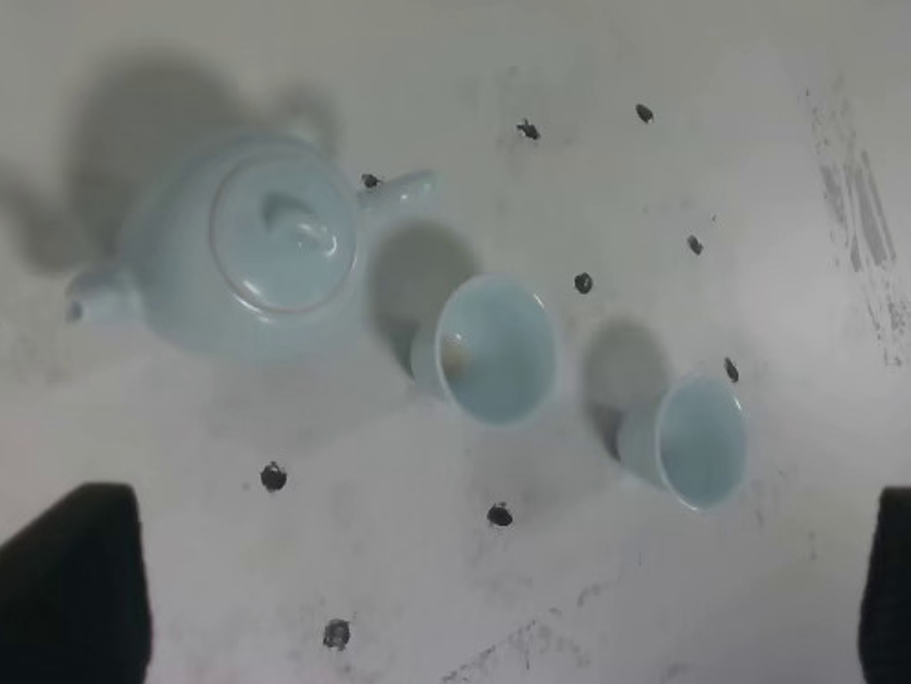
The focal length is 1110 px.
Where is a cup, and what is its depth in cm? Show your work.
Location: (483, 353)
Edge pixels: (455, 402), (531, 293)
Span in the image = sqrt((531 - 455)**2 + (402 - 293)**2) = 133 px
Actual span ~ 5.2 cm
Distance from the camera = focal length * actual span / span in the image = 1110 * 5.2 / 133 = 43.4 cm
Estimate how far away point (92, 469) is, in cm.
35.5
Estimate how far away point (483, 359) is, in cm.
43.6
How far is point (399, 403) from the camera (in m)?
0.428
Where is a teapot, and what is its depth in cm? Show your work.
Location: (239, 260)
Edge pixels: (220, 358), (276, 133)
Span in the image = sqrt((276 - 220)**2 + (358 - 133)**2) = 232 px
Actual span ~ 6.9 cm
Distance from the camera = focal length * actual span / span in the image = 1110 * 6.9 / 232 = 33.0 cm
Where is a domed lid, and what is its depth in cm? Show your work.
Location: (283, 216)
Edge pixels: (282, 148), (282, 311)
Span in the image = 311 - 148 = 163 px
Actual span ~ 4.9 cm
Distance from the camera = focal length * actual span / span in the image = 1110 * 4.9 / 163 = 33.4 cm
